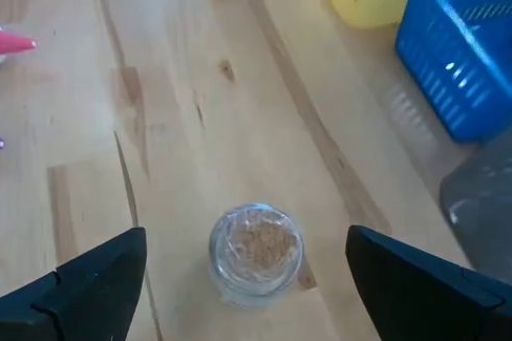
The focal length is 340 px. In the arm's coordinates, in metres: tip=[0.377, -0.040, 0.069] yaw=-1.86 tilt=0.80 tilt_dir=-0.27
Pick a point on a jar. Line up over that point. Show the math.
Jar: pixel (256, 242)
Where the gripper would land: (251, 260)
Error right in the picture ≈ 0.002 m
Error up in the picture ≈ 0.007 m
Picture right, in the arm's axes = (cos(yaw), sin(yaw)) = (cos(-1.86), sin(-1.86)) = (-0.285, -0.958)
Picture up, in the arm's axes = (-sin(yaw), cos(yaw)) = (0.958, -0.285)
Move = error right × picture right + error up × picture up = 0.002 × (-0.285, -0.958) + 0.007 × (0.958, -0.285) = (0.006, -0.004) m
New position = tip + move = (0.377, -0.040) + (0.006, -0.004) = (0.383, -0.044) m
Distance to move = √(0.006² + (-0.004)²) = 0.007 m
Lined up before the move (within 0.02 m)? 0.007 < 0.02, so yes
